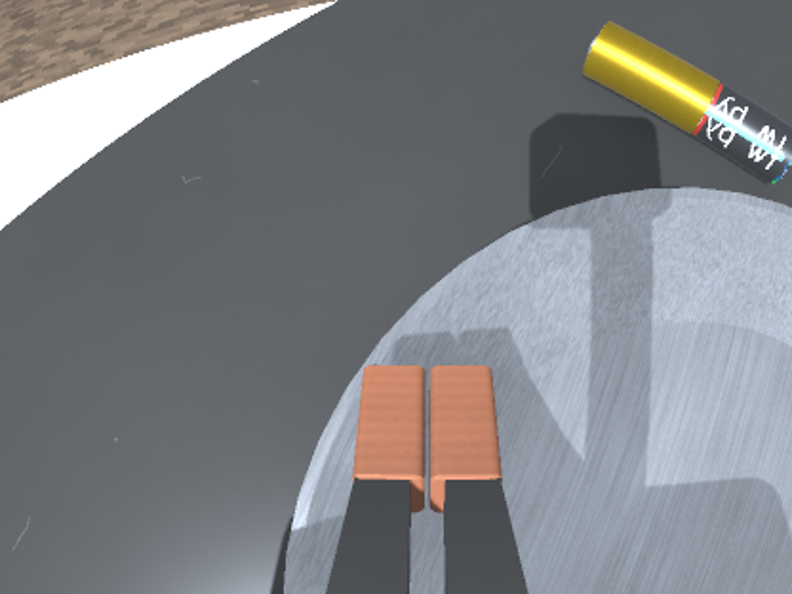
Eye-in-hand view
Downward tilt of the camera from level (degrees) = 73
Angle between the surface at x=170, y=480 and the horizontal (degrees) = 0
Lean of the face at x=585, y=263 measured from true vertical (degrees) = 63
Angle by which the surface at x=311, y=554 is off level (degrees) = 32
